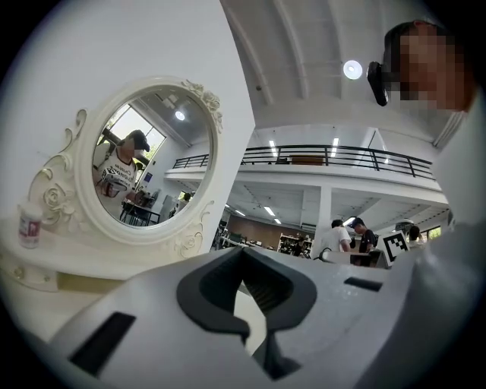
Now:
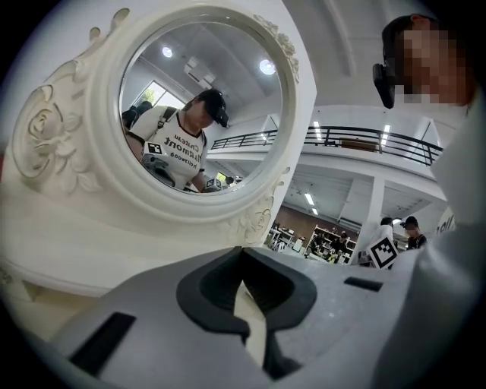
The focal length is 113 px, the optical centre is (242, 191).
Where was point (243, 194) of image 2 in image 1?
[173, 225]
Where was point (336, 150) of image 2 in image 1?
[286, 166]
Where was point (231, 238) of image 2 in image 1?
[171, 255]
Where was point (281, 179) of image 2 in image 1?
[206, 210]
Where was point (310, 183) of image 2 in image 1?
[269, 197]
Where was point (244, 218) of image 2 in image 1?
[178, 240]
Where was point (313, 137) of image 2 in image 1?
[268, 157]
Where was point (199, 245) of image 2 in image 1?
[148, 259]
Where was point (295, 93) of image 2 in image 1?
[217, 141]
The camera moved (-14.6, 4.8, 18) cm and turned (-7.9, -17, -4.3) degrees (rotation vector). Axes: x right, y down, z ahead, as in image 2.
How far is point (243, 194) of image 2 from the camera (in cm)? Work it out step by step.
Same point in image 1: (173, 225)
Lens distortion: too large to triangulate
Depth ≈ 28.1 cm
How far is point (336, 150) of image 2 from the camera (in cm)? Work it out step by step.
Same point in image 1: (286, 166)
Lens distortion: too large to triangulate
Depth ≈ 190.0 cm
